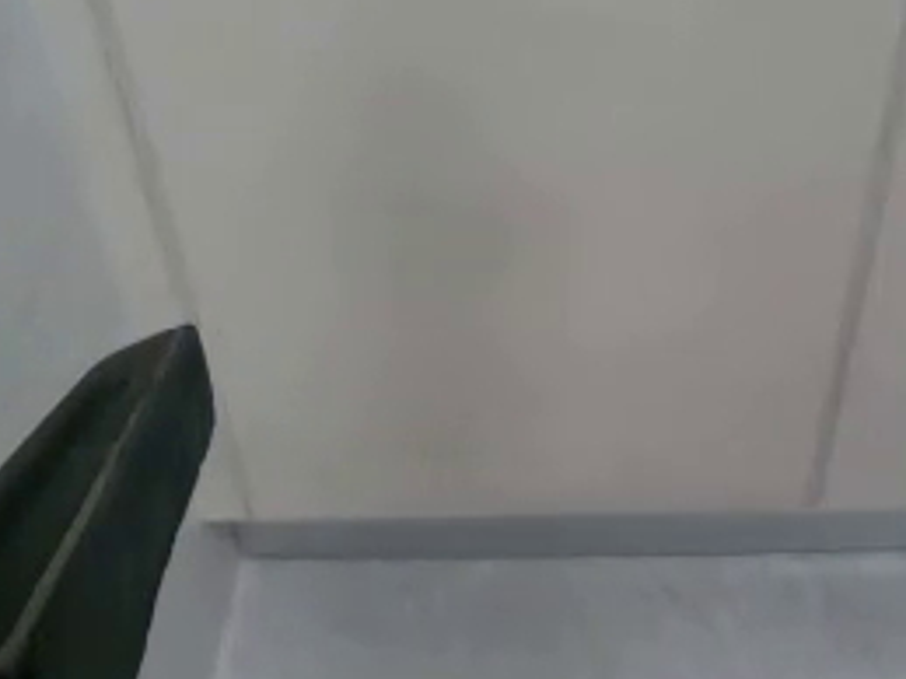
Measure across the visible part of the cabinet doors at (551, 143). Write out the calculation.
Real size ≈ 37.9 cm
Opposite edges: (159, 143), (879, 143)
Size in pixels = 879 − 159 = 720 px
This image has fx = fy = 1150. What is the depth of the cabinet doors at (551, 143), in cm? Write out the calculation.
Depth = focal length × real size ÷ size in pixels = 1150 × 37.9 ÷ 720 = 60.5 cm
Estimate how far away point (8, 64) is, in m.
0.522
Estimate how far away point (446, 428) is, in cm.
74.6
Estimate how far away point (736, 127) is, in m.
0.597
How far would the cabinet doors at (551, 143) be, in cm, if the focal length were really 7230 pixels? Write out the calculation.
Depth = focal length × real size ÷ size in pixels = 7230 × 37.9 ÷ 720 = 380.6 cm
